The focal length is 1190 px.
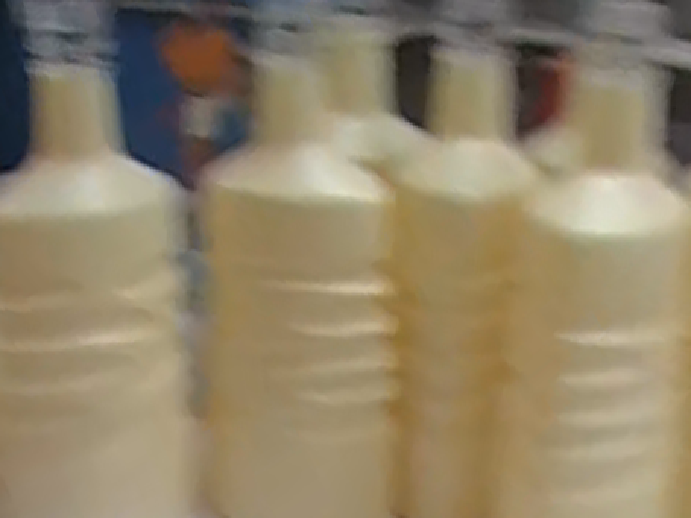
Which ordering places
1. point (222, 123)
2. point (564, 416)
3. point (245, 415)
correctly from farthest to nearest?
point (222, 123), point (245, 415), point (564, 416)

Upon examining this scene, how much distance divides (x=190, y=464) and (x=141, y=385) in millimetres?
78

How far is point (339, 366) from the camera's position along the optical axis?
540 mm

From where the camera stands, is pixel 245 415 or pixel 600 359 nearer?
pixel 600 359

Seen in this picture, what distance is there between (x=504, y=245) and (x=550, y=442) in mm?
88

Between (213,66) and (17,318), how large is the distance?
0.892ft

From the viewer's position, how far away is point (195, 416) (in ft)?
1.857

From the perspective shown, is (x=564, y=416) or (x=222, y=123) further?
(x=222, y=123)

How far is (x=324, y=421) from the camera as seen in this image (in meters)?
0.551

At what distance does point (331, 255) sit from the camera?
0.520m

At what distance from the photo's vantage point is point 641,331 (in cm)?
49.5

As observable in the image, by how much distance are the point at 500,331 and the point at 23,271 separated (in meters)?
0.209

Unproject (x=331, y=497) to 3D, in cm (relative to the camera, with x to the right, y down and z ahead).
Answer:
(-0.7, 11.5, 57.2)

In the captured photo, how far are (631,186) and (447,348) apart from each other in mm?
111

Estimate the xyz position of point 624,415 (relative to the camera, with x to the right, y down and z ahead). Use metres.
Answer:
(0.116, 0.065, 0.496)

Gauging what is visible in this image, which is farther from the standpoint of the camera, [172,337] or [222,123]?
[222,123]

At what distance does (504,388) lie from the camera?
1.748 ft

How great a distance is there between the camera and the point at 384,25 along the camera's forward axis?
595mm

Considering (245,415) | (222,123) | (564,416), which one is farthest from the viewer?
(222,123)

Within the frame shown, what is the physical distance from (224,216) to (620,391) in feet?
0.615

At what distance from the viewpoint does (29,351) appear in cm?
51.0

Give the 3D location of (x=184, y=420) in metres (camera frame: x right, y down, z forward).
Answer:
(-0.077, 0.077, 0.564)

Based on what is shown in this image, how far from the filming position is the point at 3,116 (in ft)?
2.898
